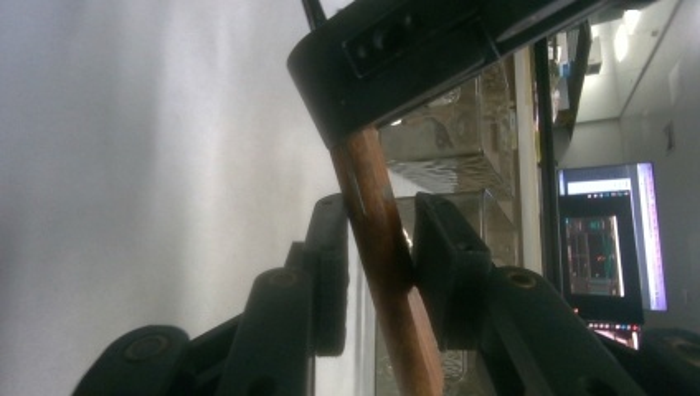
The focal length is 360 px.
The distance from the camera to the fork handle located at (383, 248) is 0.08 meters.
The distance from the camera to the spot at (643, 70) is 3.42 meters.
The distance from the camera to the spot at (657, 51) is 3.36 meters.
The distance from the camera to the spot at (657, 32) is 3.37 meters.
